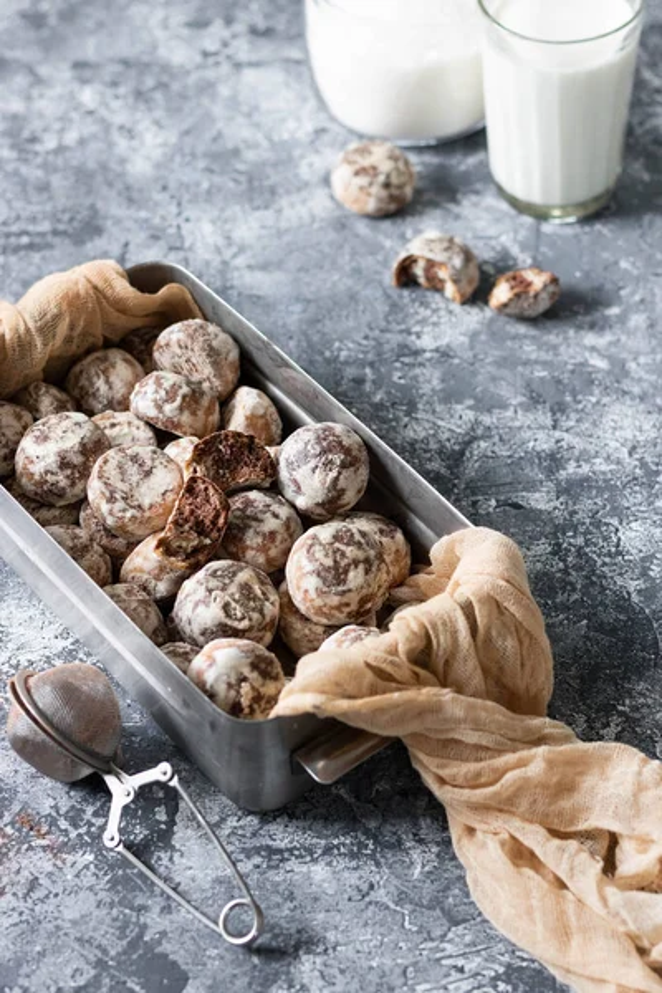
- What is the distance between the camera and the cookie with cracked surface near (227, 604)?
A) 37 inches B) 52 inches
- A)
- camera to the strainer metal handle near (116, 844) longer than camera to point (535, 338)?
A) Yes B) No
- B)
- What's the range from the camera to the tray handle near (338, 753)?
A) 18 inches B) 35 inches
- B)
